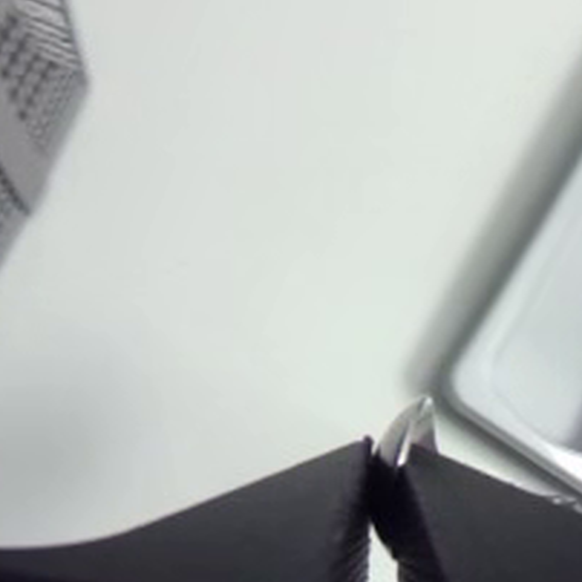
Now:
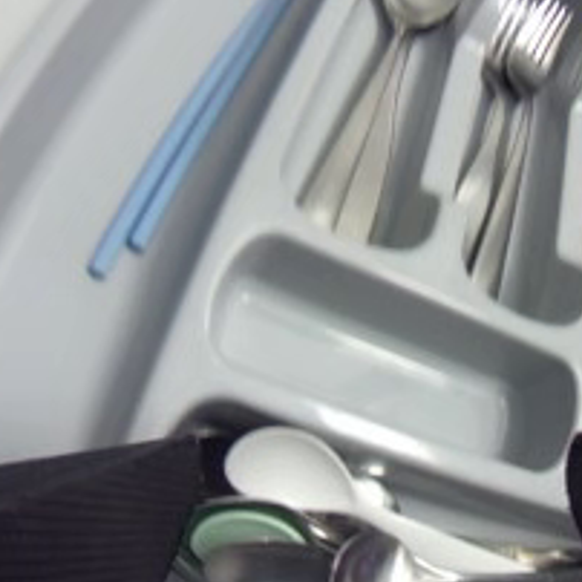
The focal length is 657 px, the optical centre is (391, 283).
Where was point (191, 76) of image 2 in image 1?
out of view
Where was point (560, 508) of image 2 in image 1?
out of view
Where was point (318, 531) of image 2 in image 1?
out of view
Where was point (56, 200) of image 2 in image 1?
[573, 243]
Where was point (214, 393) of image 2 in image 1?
out of view
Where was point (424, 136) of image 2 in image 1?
out of view
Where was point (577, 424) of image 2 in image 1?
out of view
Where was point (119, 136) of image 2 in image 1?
out of view
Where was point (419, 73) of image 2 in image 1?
out of view
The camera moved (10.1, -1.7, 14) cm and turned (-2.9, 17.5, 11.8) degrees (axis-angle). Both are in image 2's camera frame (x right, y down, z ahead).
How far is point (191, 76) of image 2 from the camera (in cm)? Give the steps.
In image 1: out of view, so can't triangulate
Depth by eye ≈ 24.9 cm
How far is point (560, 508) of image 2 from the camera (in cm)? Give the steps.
In image 1: out of view, so can't triangulate
Depth by eye ≈ 20.6 cm
